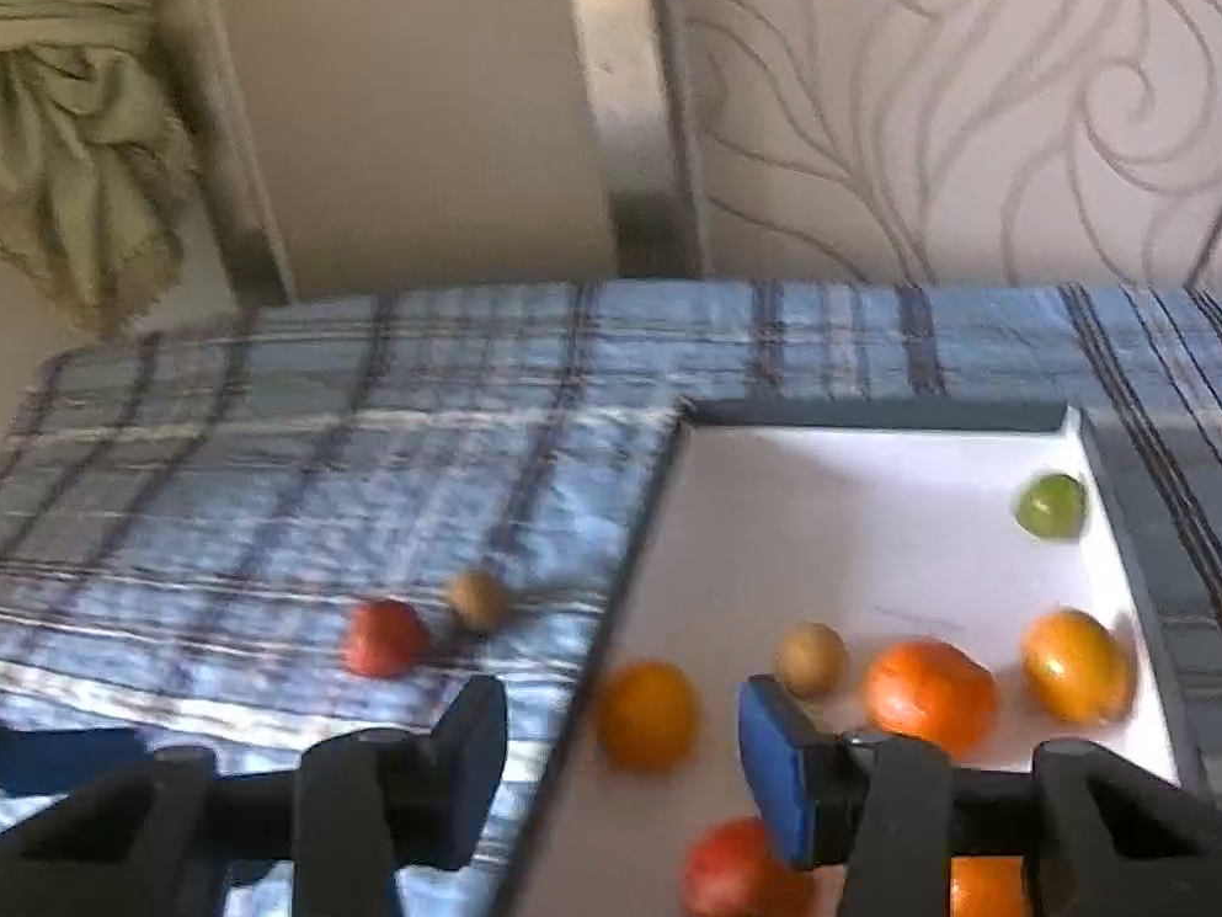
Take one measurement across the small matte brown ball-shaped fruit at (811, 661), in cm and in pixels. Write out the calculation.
Actual span ≈ 2.4 cm
Edge pixels: (785, 635), (837, 687)
Apparent span = √((837 − 785)² + (687 − 635)²) = 74 px
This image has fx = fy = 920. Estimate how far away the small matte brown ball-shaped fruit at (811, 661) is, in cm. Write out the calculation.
Distance = focal length × actual span ÷ apparent span = 920 × 2.4 ÷ 74 = 29.8 cm
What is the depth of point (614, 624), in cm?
29.3
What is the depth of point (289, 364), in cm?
55.2
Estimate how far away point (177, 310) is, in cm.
70.7
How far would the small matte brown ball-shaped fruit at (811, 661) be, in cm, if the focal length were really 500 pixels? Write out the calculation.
Distance = focal length × actual span ÷ apparent span = 500 × 2.4 ÷ 74 = 16.2 cm
